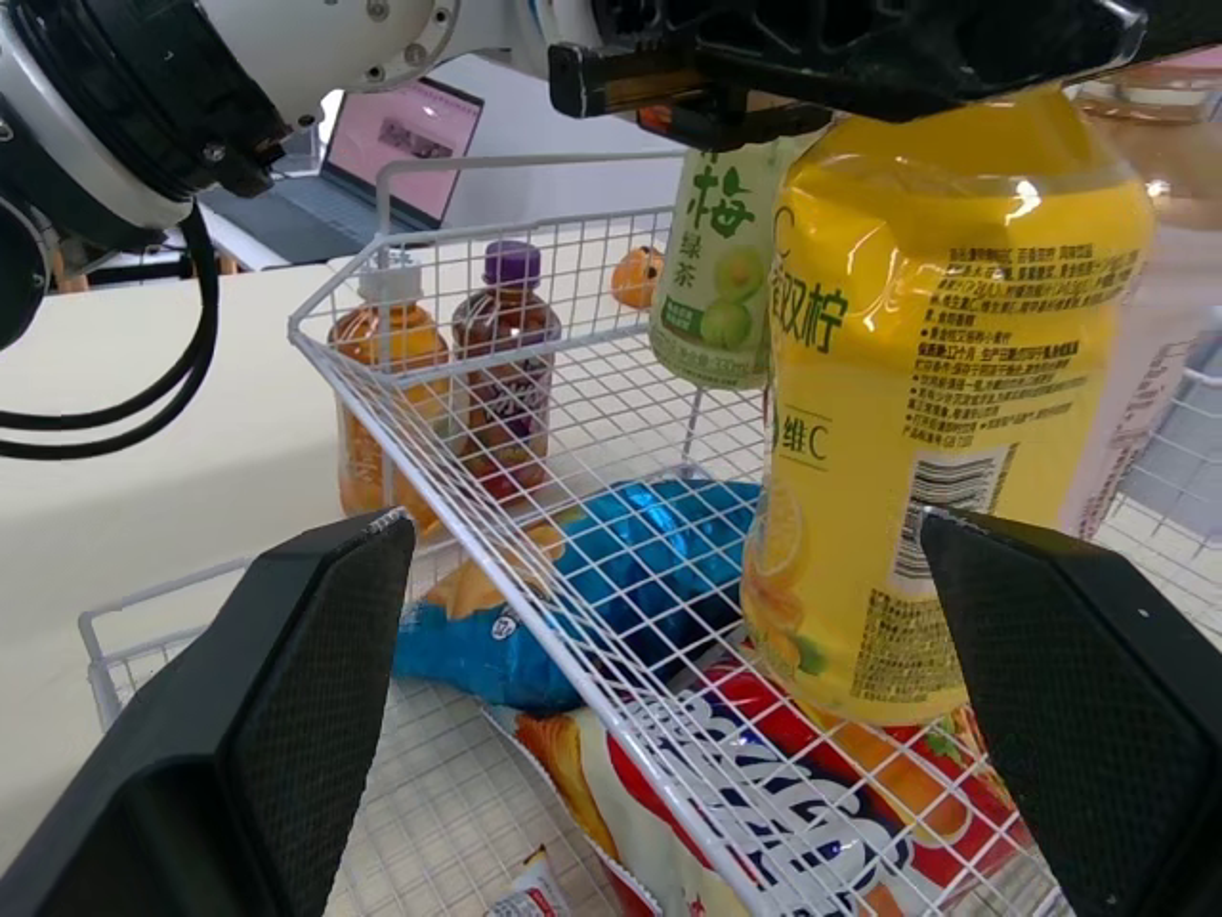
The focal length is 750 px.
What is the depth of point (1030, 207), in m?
0.118
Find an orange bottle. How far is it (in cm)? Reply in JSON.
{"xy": [388, 335], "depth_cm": 27.1}
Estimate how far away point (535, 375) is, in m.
0.395
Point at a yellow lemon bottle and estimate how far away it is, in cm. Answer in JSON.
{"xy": [961, 249], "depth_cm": 12.1}
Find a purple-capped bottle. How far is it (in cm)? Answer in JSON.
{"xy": [503, 319], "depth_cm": 39.5}
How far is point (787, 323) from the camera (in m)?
0.145
